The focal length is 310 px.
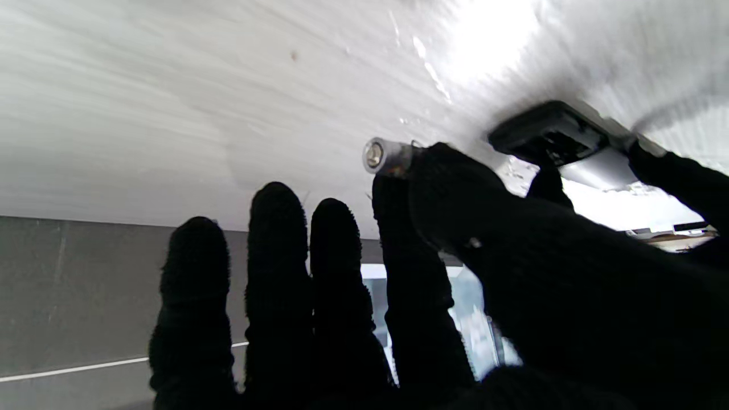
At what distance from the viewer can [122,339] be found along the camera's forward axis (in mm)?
336

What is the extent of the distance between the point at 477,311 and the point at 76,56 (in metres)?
0.902

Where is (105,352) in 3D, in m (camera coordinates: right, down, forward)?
(-0.269, 0.154, 0.325)

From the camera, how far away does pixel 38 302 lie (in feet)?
0.978

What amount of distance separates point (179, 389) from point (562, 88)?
169 mm

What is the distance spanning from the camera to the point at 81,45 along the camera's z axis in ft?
0.298

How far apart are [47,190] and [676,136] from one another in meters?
0.414

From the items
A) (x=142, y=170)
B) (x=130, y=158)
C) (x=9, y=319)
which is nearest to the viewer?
(x=130, y=158)

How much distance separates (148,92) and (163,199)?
171 mm

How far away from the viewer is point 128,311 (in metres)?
0.345

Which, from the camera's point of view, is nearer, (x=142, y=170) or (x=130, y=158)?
(x=130, y=158)

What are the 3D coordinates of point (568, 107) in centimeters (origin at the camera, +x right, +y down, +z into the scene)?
(9.3, -4.4, 13.8)

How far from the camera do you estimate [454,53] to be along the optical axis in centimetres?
10.4

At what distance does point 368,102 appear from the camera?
0.429ft

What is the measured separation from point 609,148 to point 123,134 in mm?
246

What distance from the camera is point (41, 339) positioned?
29.5 cm

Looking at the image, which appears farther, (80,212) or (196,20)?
(80,212)

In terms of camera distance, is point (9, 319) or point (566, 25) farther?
point (9, 319)

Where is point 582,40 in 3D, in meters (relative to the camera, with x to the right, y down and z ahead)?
(0.073, -0.054, 0.100)

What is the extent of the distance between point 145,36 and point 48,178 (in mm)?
177

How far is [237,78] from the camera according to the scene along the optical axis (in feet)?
0.363

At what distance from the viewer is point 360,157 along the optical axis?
189mm

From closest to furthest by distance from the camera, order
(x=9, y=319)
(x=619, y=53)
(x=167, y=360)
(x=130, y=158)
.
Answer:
(x=167, y=360) < (x=619, y=53) < (x=130, y=158) < (x=9, y=319)
